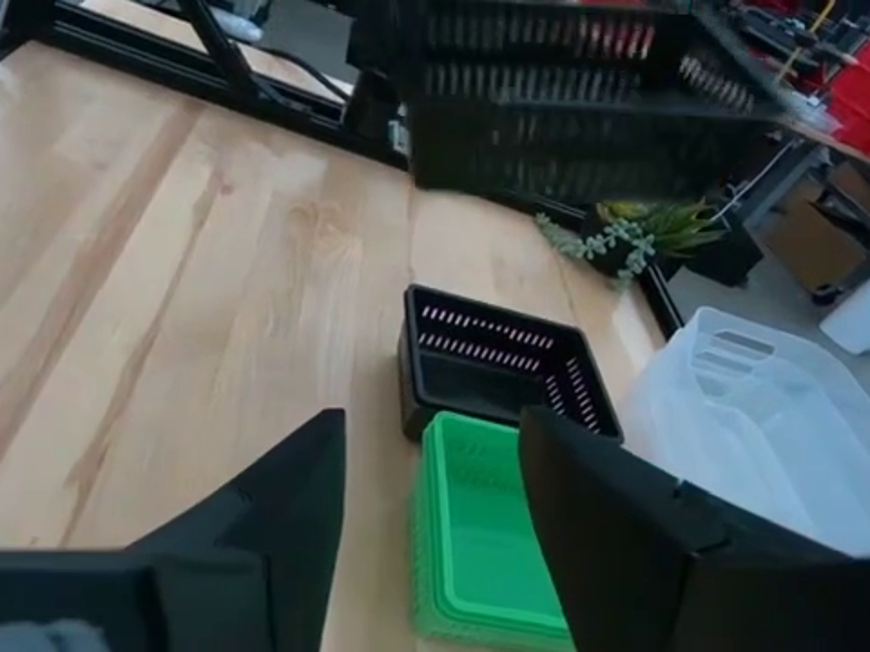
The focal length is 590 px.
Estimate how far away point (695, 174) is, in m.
0.236
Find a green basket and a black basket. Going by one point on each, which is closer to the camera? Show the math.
Green basket: at (486, 582), depth ≈ 34.9 cm
Black basket: at (579, 84), depth ≈ 30.0 cm
Comparison: 30.0 < 34.9
Closer to the camera: black basket
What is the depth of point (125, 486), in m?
0.317
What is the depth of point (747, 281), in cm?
293.1
